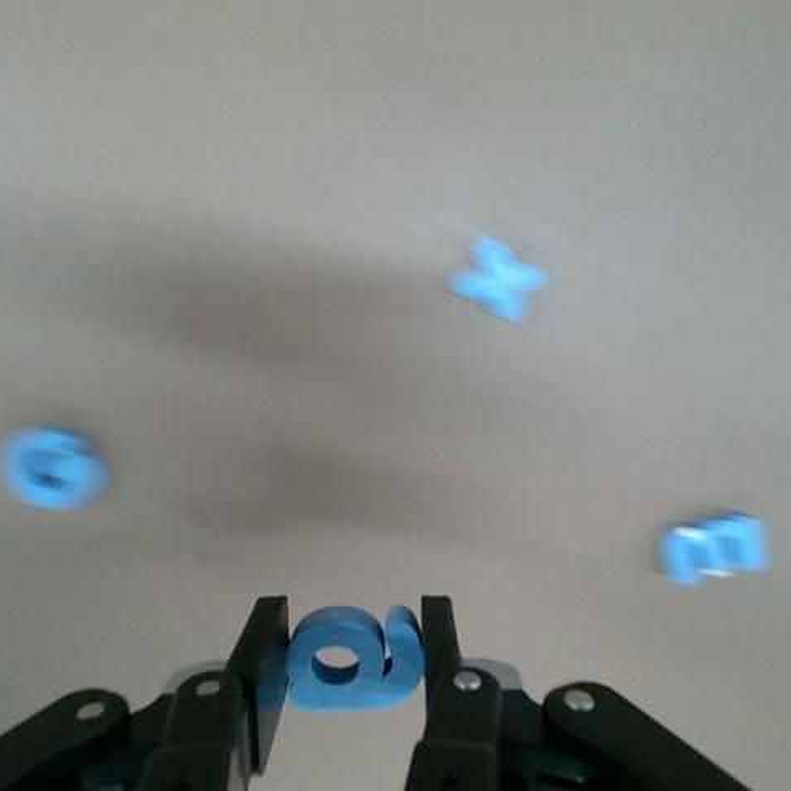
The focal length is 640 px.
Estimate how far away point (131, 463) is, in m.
0.258
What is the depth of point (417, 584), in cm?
26.9
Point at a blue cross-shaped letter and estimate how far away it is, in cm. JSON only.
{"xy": [498, 284], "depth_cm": 24.4}
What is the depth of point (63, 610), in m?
0.270
